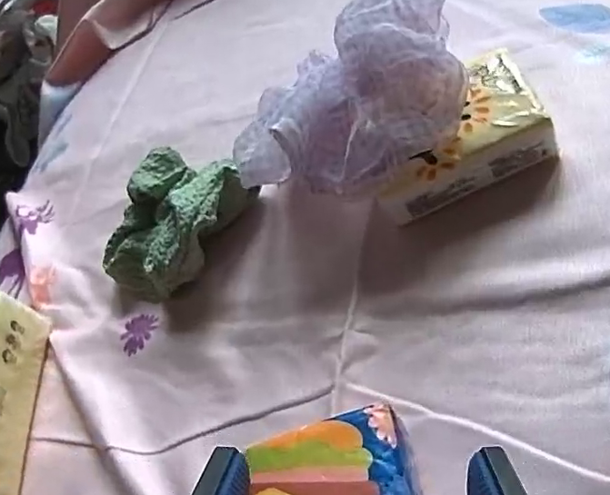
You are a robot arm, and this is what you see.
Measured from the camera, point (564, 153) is 19.9 centimetres away.
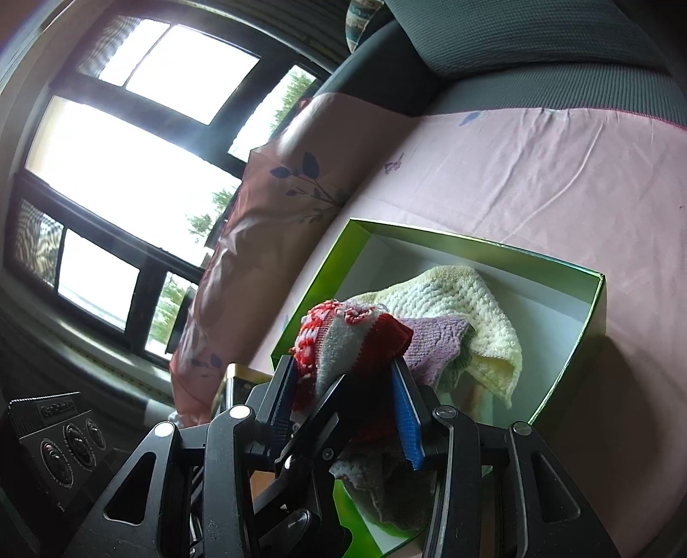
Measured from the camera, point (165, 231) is 113.9 centimetres away.
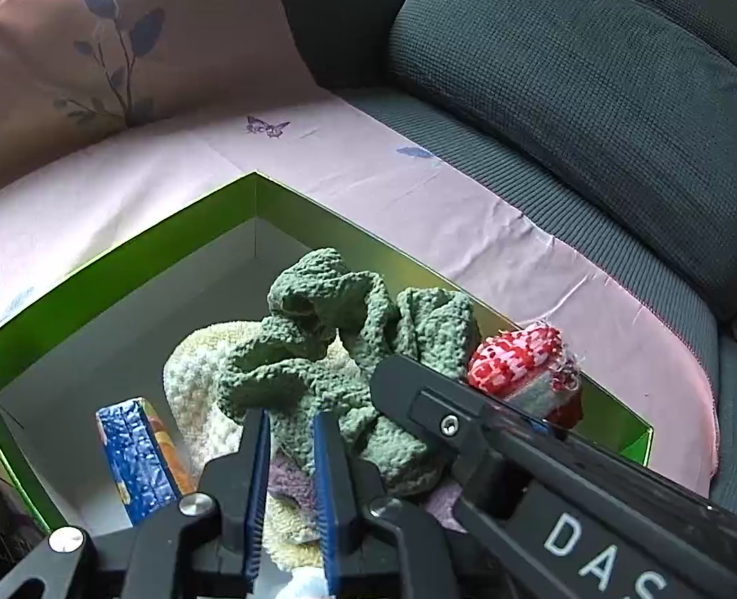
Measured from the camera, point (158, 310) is 22.7 centimetres away.
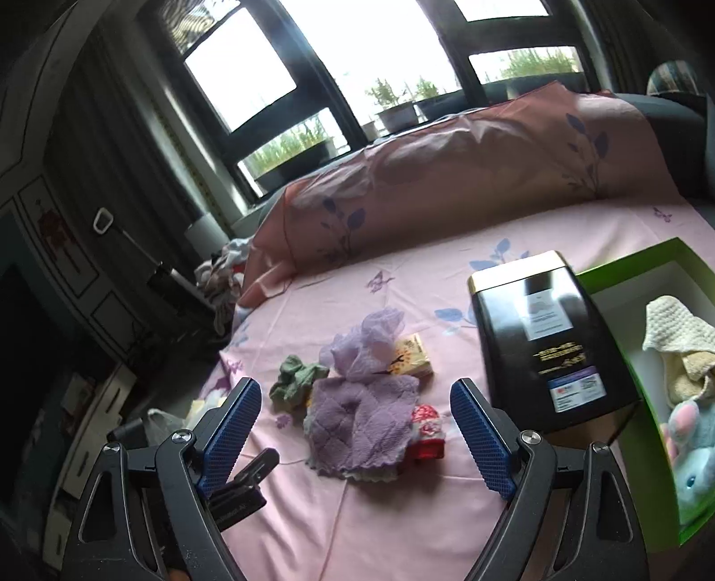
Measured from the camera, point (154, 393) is 152.5 centimetres away.
